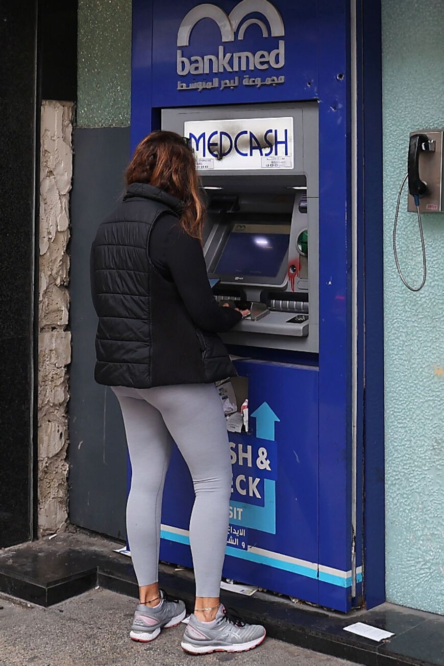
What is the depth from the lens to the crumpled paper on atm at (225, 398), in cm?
635.1
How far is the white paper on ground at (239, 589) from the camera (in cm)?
640.8
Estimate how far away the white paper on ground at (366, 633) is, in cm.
566.4
